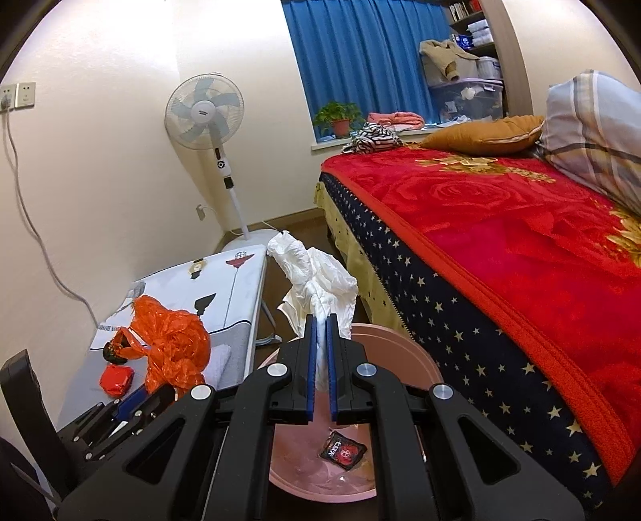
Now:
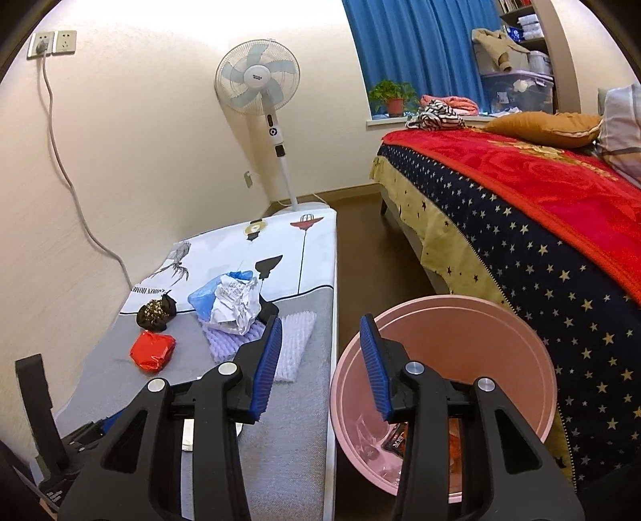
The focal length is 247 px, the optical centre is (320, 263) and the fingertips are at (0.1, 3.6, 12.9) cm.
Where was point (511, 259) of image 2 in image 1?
[401, 288]
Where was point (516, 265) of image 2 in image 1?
[405, 295]
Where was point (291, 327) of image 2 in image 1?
[212, 357]
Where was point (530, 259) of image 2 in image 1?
[413, 290]
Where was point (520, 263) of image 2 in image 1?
[407, 292]
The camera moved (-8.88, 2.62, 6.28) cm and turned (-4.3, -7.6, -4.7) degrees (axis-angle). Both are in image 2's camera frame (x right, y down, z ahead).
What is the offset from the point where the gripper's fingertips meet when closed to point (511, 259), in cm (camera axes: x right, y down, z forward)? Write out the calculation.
Match in image 1: (401, 288)
Lens distortion: too large to triangulate
Depth ≈ 23.6 cm
Right of the camera ≈ 23.5 cm
Down from the camera ≈ -0.6 cm
From the fingertips = (right, down, depth) - fingertips = (23.5, -0.6, 23.6) - (0.1, 3.6, 12.9) = (23.4, -4.2, 10.7) cm
Would the fingertips close on that exact spot? no
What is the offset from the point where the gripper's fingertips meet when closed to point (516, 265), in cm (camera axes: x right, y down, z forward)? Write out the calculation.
Match in image 1: (405, 295)
Lens distortion: too large to triangulate
Depth ≈ 22.6 cm
Right of the camera ≈ 23.5 cm
Down from the camera ≈ 0.3 cm
From the fingertips = (right, down, depth) - fingertips = (23.5, 0.3, 22.6) - (0.1, 3.6, 12.9) = (23.4, -3.3, 9.7) cm
Would the fingertips close on that exact spot? no
